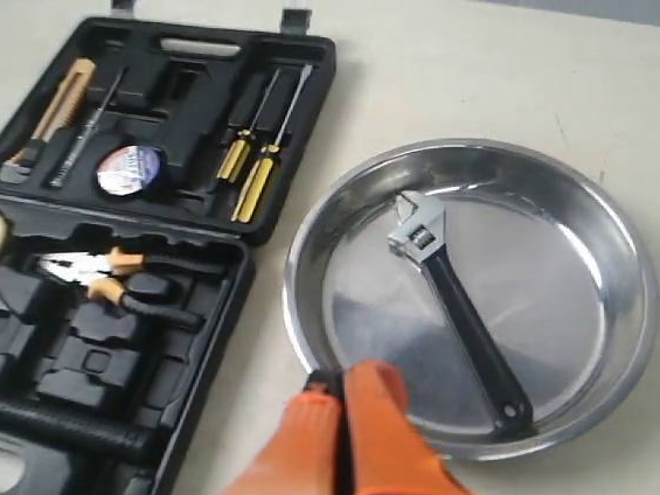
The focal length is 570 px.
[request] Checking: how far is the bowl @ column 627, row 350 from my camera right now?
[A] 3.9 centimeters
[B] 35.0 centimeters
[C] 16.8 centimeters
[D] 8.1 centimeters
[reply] [B] 35.0 centimeters
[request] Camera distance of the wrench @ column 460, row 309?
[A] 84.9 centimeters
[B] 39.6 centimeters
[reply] [B] 39.6 centimeters
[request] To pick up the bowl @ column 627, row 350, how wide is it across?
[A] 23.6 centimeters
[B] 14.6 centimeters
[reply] [A] 23.6 centimeters
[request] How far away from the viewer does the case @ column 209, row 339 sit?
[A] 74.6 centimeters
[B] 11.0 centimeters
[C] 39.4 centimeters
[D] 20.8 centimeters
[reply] [C] 39.4 centimeters
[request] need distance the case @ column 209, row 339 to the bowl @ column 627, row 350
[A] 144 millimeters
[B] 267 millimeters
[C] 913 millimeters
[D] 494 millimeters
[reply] [B] 267 millimeters
